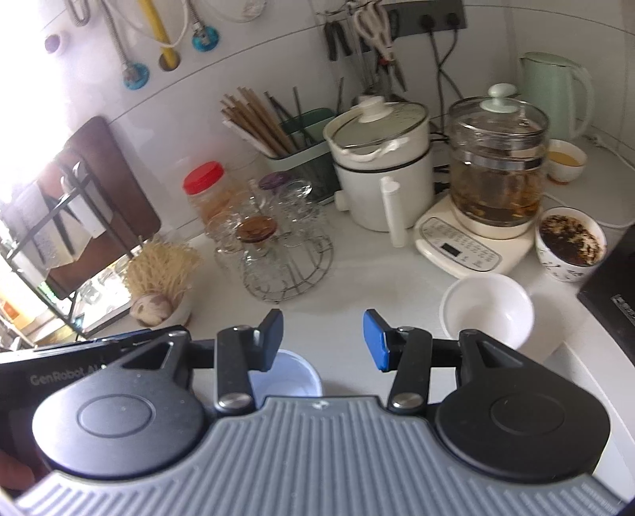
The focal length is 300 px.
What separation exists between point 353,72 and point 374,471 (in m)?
0.639

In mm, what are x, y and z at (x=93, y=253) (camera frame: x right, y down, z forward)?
(-510, 17, 513)

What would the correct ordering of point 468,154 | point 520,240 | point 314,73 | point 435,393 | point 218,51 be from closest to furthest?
point 435,393
point 468,154
point 520,240
point 218,51
point 314,73

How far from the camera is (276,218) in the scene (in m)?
0.434

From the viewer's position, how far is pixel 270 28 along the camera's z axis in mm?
464

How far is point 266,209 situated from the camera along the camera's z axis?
1.471 feet

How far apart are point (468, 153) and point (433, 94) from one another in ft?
1.431

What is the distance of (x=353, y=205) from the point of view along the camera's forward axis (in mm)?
510

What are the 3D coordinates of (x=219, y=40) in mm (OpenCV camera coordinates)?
(-200, -401, 448)

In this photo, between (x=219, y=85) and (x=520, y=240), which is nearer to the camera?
(x=520, y=240)

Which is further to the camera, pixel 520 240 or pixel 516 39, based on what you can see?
pixel 516 39

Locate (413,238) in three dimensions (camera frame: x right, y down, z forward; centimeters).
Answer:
(15.5, -1.1, 48.2)

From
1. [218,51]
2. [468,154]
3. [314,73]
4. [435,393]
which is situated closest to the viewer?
[435,393]

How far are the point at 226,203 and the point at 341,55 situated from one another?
0.384 meters

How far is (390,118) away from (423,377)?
417mm

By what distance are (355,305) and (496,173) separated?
271mm

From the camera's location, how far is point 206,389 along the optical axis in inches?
14.68

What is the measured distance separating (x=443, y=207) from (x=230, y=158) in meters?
0.446

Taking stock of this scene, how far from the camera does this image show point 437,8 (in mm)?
505

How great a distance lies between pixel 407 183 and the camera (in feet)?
1.414

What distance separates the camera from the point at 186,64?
1.493ft

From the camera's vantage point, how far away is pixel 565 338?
274mm

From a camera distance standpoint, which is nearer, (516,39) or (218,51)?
(218,51)
